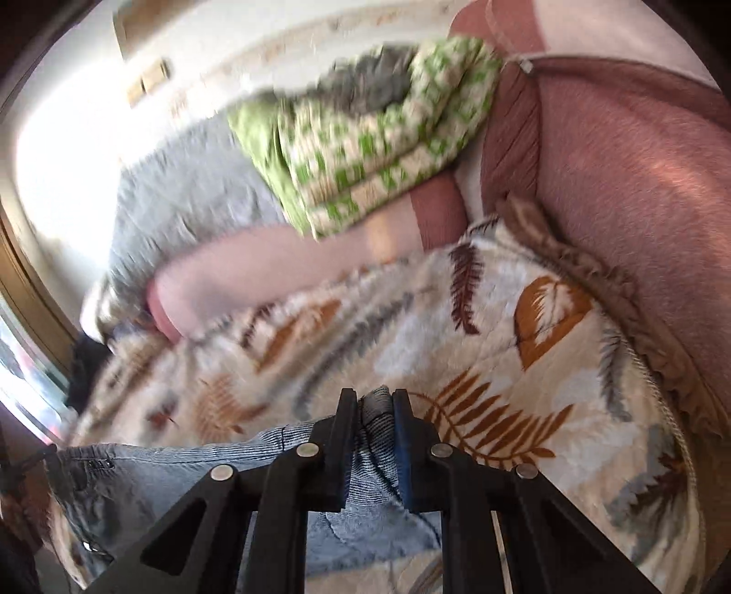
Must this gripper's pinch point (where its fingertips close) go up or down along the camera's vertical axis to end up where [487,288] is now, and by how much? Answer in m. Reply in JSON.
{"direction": "up", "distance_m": 0.085}

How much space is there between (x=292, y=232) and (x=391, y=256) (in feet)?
0.634

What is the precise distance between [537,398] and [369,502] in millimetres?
220

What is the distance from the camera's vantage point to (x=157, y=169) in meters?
0.468

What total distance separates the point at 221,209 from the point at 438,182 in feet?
1.360

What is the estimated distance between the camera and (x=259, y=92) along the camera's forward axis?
1.526 ft

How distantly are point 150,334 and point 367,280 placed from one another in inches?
24.63

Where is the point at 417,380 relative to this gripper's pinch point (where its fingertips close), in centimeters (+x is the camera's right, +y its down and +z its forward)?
(5.2, 3.0, 18.1)

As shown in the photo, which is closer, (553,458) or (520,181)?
(553,458)

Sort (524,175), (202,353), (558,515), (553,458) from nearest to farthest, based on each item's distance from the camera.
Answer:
(558,515), (553,458), (524,175), (202,353)

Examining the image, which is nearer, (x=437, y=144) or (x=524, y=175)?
(x=437, y=144)

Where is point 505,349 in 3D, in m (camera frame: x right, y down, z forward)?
(0.161, 0.034, 0.307)

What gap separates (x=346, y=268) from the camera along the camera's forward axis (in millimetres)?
534

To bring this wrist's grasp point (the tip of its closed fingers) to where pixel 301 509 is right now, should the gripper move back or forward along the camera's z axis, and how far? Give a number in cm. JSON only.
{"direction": "back", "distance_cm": 7.2}

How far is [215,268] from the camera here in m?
0.524

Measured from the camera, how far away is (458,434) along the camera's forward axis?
256mm

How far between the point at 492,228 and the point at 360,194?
9.73 inches

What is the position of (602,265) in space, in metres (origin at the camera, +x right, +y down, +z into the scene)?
(0.330, -0.080, 0.291)

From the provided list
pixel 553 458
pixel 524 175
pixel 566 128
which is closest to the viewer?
pixel 553 458

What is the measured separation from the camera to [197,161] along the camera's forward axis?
1.446 feet

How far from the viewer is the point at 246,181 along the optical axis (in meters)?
0.418

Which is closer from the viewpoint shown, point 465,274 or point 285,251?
point 465,274

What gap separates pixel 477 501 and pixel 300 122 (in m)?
0.491

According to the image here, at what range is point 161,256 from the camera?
496mm

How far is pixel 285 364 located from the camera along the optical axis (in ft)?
1.317

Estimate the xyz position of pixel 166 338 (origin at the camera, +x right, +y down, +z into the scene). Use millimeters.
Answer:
(-554, 46, 616)

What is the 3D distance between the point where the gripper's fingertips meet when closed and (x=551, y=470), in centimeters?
20.7
